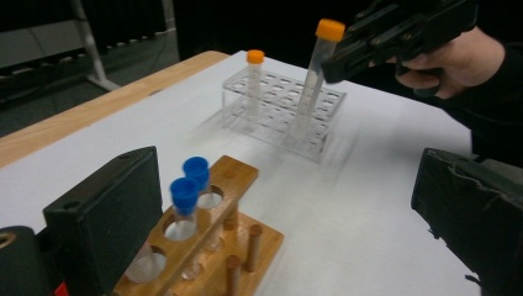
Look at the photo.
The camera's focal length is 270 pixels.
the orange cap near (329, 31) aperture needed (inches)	0.8
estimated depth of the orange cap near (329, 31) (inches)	8.3
